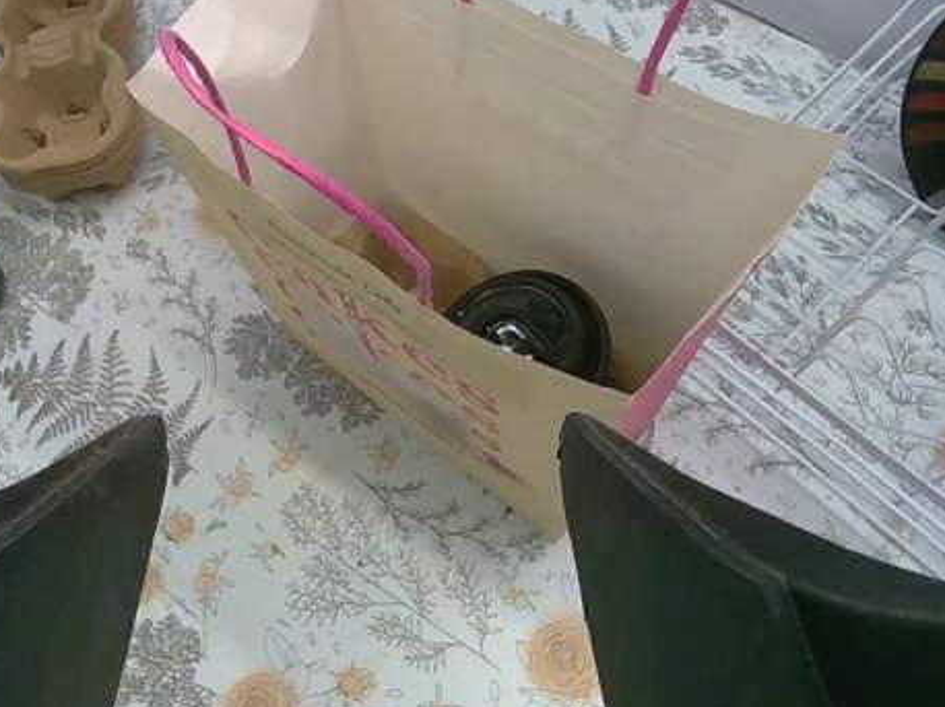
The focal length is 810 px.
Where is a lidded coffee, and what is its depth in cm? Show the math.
Position in the image: (529, 322)
Edge pixels: (471, 288), (609, 342)
Span in the image = √((609 − 471)² + (342 − 288)²) = 148 px
Actual span ≈ 7.2 cm
Distance = focal length × actual span / span in the image = 810 × 7.2 / 148 = 39.4 cm
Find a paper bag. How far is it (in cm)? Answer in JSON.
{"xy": [574, 135], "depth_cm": 31.8}
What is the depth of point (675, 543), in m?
0.093
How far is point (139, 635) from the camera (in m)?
0.470
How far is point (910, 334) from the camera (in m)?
0.500
